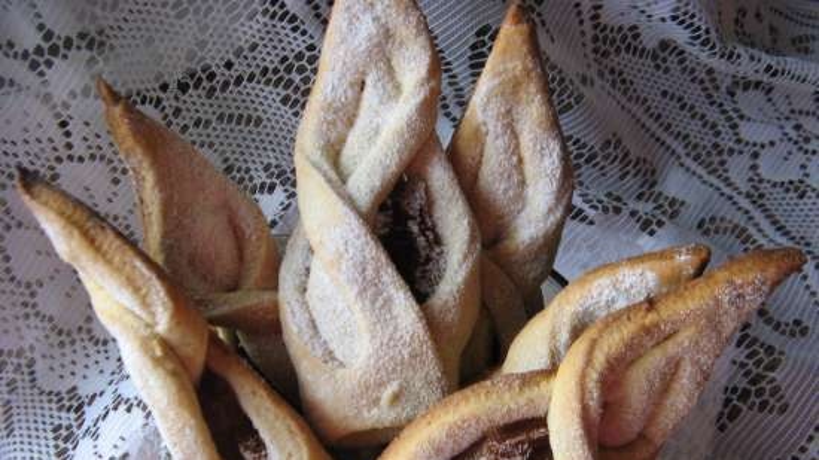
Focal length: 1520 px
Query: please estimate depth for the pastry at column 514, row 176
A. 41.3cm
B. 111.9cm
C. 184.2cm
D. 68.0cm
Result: A.
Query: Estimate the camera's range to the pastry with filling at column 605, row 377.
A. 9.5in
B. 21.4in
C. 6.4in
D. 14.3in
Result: D.
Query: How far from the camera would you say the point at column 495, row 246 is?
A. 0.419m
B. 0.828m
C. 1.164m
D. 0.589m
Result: A.
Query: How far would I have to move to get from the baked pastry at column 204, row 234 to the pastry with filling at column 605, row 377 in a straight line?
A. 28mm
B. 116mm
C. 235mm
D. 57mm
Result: B.
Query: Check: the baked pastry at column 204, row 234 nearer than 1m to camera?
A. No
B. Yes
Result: B.
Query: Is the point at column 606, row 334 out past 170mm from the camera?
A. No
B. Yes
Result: B.
